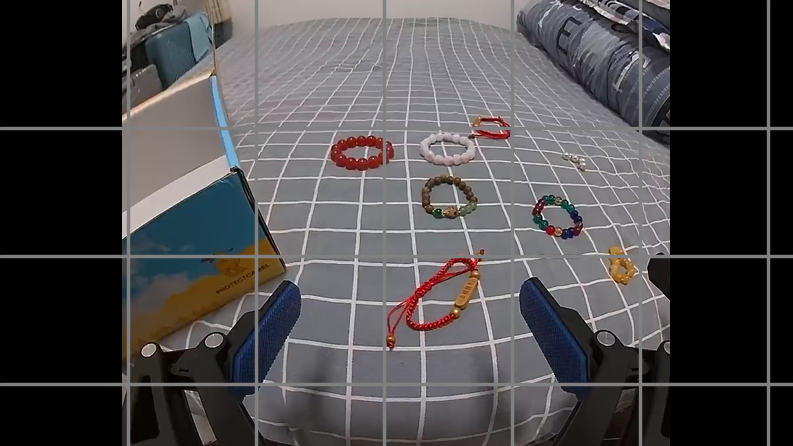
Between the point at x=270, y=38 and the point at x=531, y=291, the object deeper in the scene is the point at x=270, y=38.
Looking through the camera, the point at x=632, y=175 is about 32.0cm away.
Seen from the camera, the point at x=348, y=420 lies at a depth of 14.2cm.
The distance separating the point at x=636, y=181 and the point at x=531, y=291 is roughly 41.1cm.
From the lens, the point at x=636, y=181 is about 31.2cm away.
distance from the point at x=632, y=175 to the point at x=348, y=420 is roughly 50.3cm
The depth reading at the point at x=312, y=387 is 15.5cm.
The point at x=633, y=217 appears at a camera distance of 26.2cm.
